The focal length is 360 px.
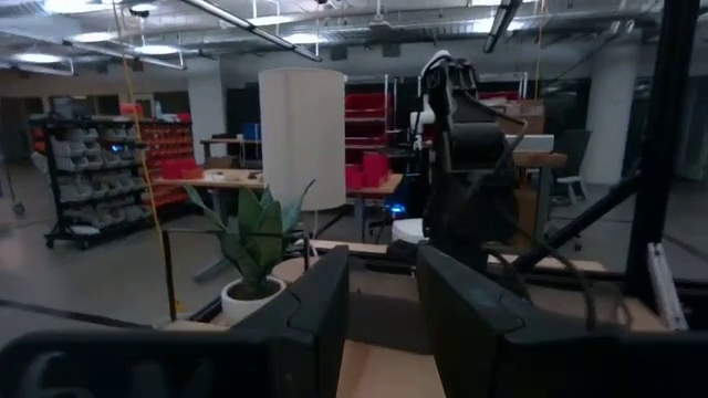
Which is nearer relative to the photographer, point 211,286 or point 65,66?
point 211,286

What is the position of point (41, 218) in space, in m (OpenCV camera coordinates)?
(-3.922, 0.198, 4.406)

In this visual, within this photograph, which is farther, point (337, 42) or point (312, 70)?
point (337, 42)

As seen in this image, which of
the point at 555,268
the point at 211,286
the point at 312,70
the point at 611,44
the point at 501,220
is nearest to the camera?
the point at 501,220

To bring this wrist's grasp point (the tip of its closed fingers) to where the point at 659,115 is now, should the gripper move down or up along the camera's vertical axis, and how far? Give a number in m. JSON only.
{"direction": "up", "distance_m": 0.169}

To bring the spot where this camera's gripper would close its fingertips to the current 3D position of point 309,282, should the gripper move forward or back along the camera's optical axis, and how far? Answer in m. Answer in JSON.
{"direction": "back", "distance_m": 0.032}

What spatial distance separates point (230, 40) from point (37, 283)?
3.675 metres

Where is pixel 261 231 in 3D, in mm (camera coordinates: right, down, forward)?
(-129, 40, 486)

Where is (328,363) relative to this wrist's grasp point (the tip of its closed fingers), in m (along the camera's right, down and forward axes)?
(-0.016, 0.012, -0.040)

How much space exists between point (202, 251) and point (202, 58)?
3.051 metres

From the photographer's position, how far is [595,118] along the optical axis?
14.967 ft

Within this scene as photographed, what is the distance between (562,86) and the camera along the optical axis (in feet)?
15.269

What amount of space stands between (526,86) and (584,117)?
85.1 cm

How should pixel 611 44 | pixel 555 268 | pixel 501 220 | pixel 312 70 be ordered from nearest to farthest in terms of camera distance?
1. pixel 501 220
2. pixel 312 70
3. pixel 555 268
4. pixel 611 44

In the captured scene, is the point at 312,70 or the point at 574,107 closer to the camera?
the point at 312,70

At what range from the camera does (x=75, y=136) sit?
3.633m

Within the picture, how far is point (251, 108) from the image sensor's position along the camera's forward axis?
5131mm

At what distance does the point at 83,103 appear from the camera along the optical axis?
4909 millimetres

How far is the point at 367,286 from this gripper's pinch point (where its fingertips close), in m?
0.636

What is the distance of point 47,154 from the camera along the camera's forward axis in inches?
137.77

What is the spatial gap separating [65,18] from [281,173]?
568.8 cm

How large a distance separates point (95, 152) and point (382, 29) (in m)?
3.700

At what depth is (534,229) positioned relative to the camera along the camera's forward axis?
2.624 metres

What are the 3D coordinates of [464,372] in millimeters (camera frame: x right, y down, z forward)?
(23, 36, 75)

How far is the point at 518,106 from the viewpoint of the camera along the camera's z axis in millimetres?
2648

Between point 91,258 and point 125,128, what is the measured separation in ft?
4.869

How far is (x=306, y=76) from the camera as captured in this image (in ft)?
2.049
